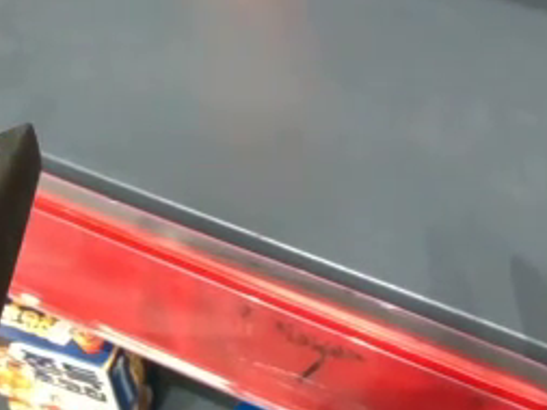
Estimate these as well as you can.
camera-to-grey shelf at pixel (x=485, y=65) distance	276 millimeters
the spot at (x=111, y=171) depth	236 millimeters
can pixel	not found
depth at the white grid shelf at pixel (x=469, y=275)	no white grid shelf visible
